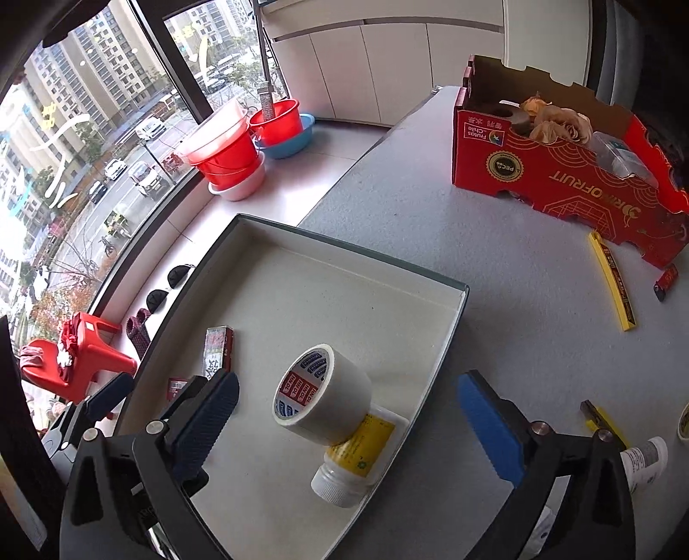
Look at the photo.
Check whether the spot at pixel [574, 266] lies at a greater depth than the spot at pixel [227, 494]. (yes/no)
yes
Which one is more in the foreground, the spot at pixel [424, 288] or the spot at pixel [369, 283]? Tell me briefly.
the spot at pixel [424, 288]
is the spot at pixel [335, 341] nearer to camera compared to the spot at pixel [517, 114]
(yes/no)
yes
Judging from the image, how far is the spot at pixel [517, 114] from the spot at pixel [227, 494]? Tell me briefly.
Around 52cm.
